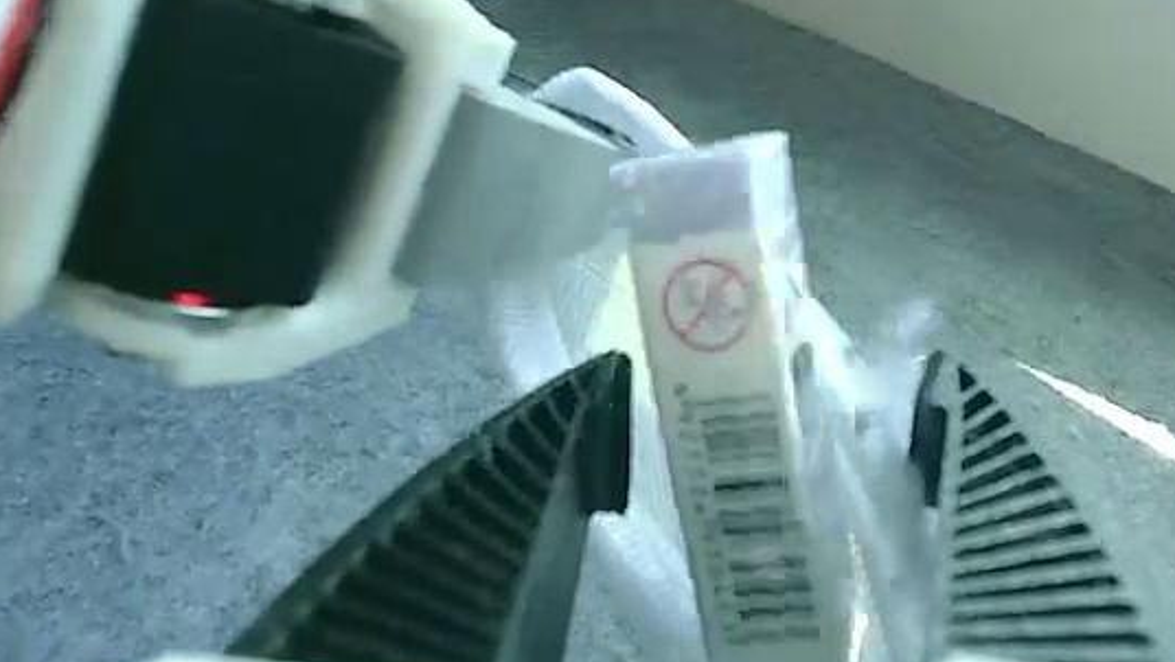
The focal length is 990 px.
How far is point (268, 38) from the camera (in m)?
0.098
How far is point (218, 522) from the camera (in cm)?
31.2
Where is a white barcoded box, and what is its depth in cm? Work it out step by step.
Location: (715, 246)
Edge pixels: (663, 427), (795, 409)
Size in the image = sqrt((795 - 663)^2 + (427 - 409)^2) = 133 px
Physical size: about 1.5 cm
Distance from the camera = focal length * physical size / size in the image = 990 * 1.5 / 133 = 11.2 cm
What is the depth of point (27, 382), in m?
0.359
